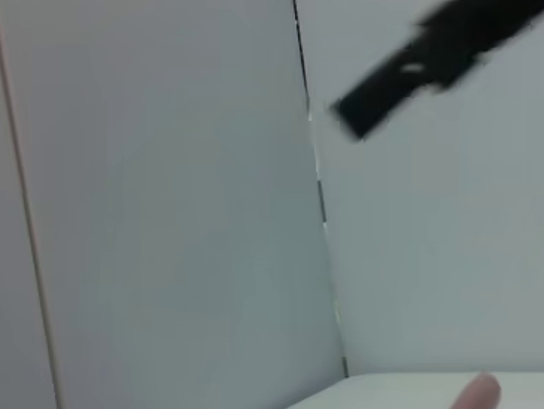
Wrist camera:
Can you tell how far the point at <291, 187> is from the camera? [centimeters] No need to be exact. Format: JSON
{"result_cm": 90}
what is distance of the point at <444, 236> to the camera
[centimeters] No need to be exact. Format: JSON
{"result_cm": 87}
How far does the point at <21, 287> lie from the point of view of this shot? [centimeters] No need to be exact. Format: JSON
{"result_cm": 60}
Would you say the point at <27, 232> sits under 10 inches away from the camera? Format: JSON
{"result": false}
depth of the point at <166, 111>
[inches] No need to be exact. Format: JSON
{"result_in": 30}
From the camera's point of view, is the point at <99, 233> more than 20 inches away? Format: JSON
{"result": true}
